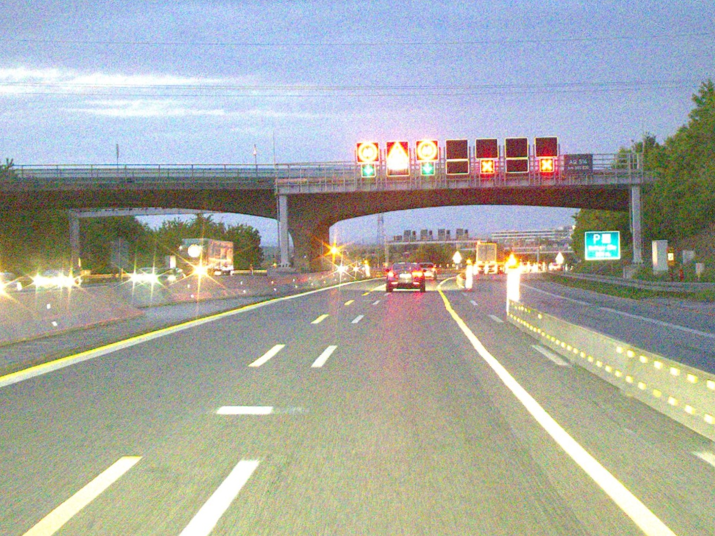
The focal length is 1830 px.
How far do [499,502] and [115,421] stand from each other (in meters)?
6.39

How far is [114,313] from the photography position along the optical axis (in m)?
39.5

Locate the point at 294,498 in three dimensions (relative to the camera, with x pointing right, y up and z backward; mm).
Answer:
(-401, -1461, -11675)

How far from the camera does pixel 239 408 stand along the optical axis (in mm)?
18685

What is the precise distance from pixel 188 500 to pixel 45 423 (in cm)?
560

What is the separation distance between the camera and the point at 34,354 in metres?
27.4

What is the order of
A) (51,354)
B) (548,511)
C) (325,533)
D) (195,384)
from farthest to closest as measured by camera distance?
(51,354), (195,384), (548,511), (325,533)

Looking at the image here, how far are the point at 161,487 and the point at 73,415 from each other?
17.7 ft

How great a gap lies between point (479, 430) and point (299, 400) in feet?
12.7

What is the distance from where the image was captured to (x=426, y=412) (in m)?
18.2

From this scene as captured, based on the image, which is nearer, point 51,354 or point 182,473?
point 182,473

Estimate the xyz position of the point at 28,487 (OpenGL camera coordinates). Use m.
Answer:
(-2.20, -1.46, -12.29)

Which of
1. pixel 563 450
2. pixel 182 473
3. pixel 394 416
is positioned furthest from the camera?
pixel 394 416

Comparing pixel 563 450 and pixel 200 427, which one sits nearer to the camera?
pixel 563 450

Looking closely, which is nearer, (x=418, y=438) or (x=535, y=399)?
(x=418, y=438)

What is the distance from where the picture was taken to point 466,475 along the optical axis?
12926 mm

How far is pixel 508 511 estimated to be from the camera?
435 inches

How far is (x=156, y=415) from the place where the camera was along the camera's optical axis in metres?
17.8

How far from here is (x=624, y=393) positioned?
20823mm

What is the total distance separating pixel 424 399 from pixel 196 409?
260cm

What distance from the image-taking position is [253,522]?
10.7 metres

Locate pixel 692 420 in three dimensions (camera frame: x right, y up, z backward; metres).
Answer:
(3.03, -1.37, -16.51)

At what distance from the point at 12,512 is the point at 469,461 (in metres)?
4.11
